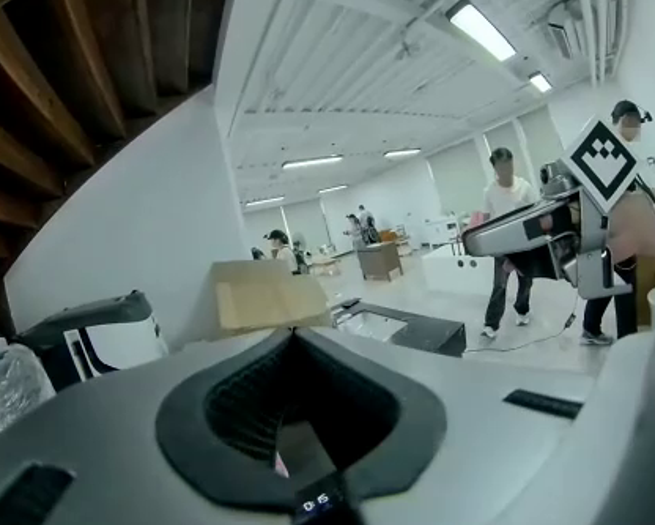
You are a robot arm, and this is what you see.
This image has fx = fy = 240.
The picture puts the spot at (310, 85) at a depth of 2.0 metres.
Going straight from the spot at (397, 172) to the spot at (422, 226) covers 1.3 metres.
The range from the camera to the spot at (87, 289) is 1.1 metres.
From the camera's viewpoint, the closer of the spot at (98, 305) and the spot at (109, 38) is the spot at (109, 38).
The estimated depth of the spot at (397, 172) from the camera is 5.1 metres.
